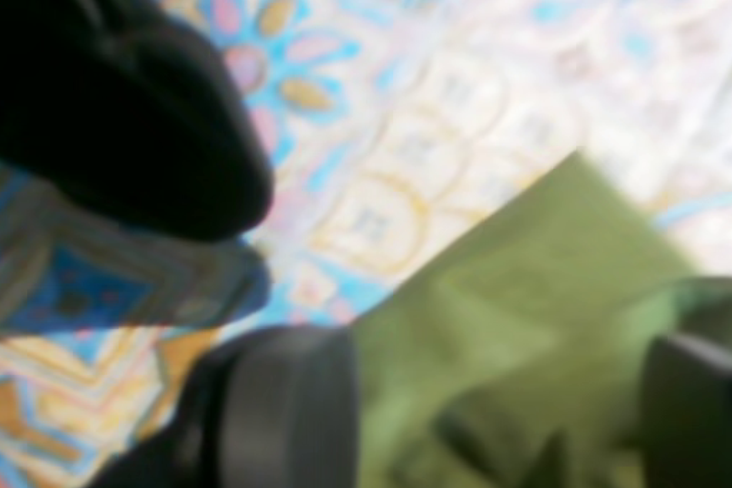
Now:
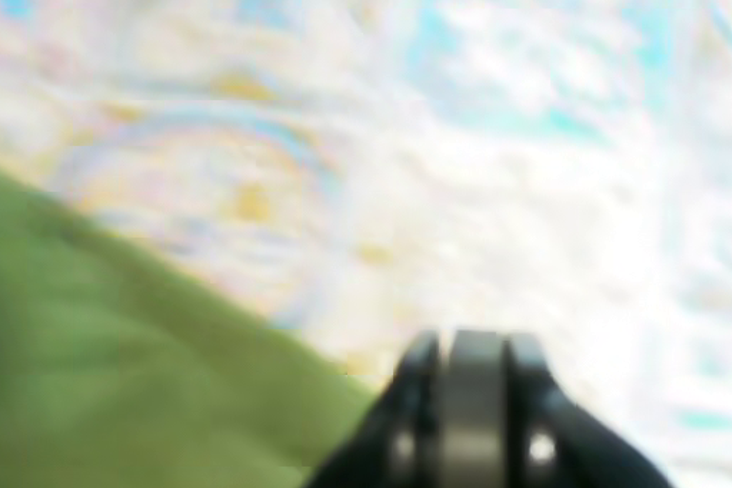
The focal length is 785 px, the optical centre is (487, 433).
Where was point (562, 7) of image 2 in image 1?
out of view
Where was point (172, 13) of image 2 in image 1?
out of view
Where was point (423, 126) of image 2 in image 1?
out of view
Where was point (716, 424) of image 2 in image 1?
out of view
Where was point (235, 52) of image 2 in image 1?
out of view
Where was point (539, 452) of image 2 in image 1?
on the gripper
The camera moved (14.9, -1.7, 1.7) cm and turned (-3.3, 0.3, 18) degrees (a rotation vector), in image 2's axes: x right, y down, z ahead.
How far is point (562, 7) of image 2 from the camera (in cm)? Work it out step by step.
Same point in image 1: out of view, so can't triangulate
Estimated depth ~ 24.5 cm
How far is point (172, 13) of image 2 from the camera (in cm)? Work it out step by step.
Same point in image 1: out of view, so can't triangulate
Estimated depth ~ 23.8 cm
